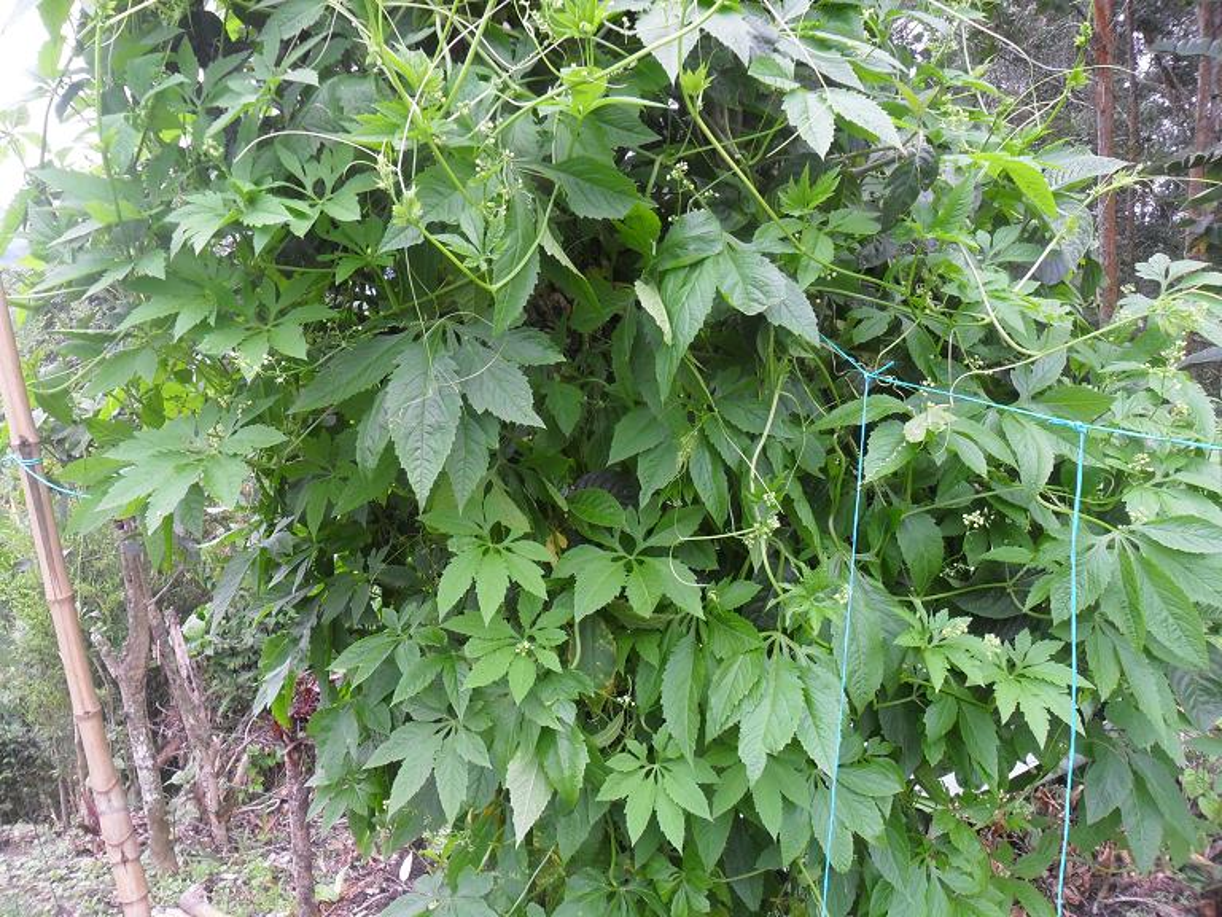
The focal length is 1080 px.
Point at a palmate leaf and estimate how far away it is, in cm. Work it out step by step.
Position in the image: (422, 414)
Edge pixels: (422, 344), (422, 505)
Size in the image = 505 − 344 = 161 px
True size ≈ 15.5 cm
Distance from the camera = focal length × true size ÷ size in the image = 1080 × 15.5 ÷ 161 = 104.0 cm
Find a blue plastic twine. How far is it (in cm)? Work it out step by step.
Position in the image: (850, 613)
Edge pixels: (826, 914), (869, 370)
Size in the image = √((869 − 826)² + (914 − 370)²) = 546 px
True size ≈ 58.6 cm
Distance from the camera = focal length × true size ÷ size in the image = 1080 × 58.6 ÷ 546 = 115.9 cm
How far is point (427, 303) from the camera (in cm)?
118.7
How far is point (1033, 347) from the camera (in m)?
1.254
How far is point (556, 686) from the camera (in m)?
1.157
